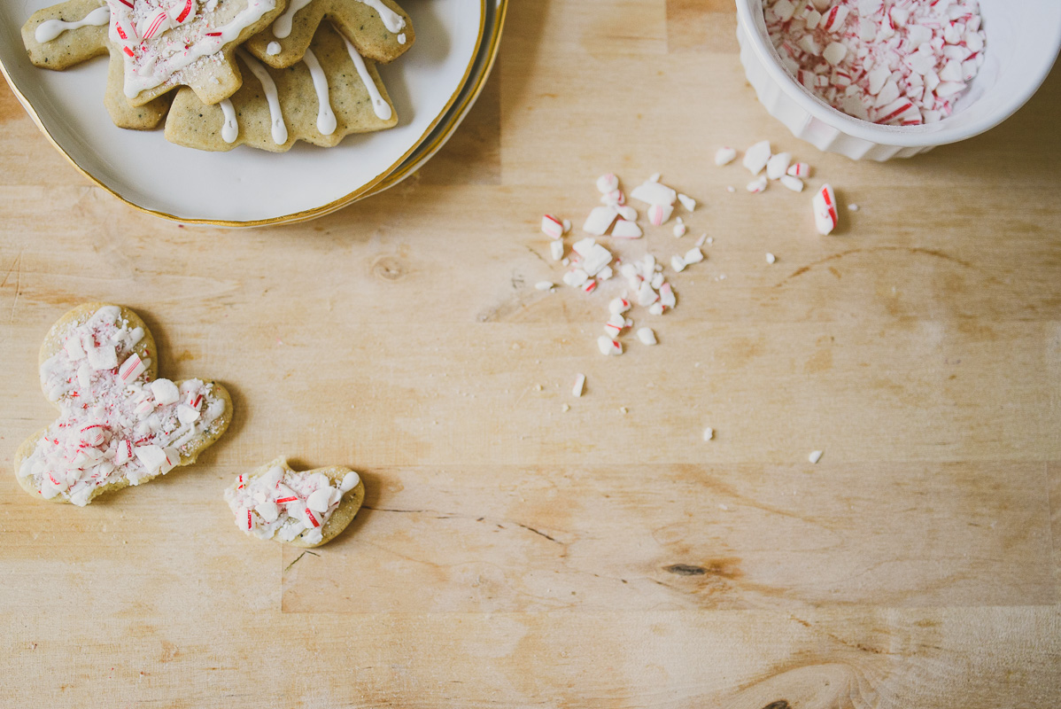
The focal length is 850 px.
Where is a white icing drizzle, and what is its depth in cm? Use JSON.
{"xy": [268, 97], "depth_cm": 30.7}
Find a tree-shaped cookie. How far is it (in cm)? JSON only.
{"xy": [289, 103], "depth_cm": 31.0}
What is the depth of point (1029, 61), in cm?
30.1
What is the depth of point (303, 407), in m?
0.343
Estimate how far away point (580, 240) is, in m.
0.348
